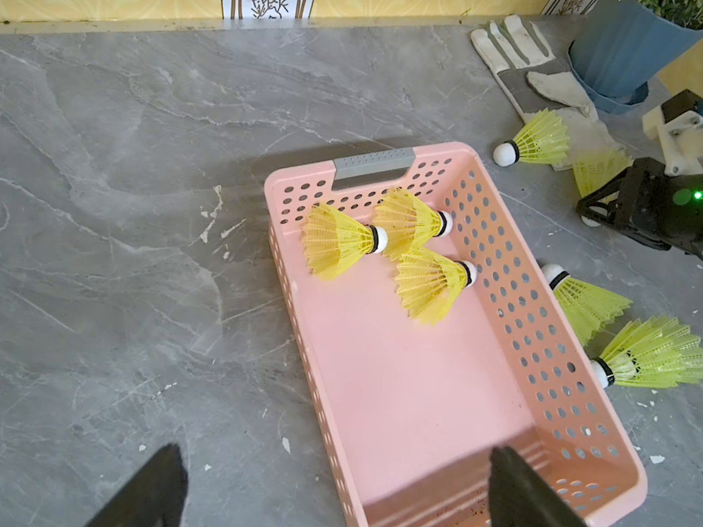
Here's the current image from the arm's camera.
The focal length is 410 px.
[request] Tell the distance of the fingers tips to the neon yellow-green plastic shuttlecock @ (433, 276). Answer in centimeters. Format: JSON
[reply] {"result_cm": 29.9}
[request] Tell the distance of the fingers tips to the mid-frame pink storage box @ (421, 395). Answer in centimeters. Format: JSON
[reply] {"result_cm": 28.9}
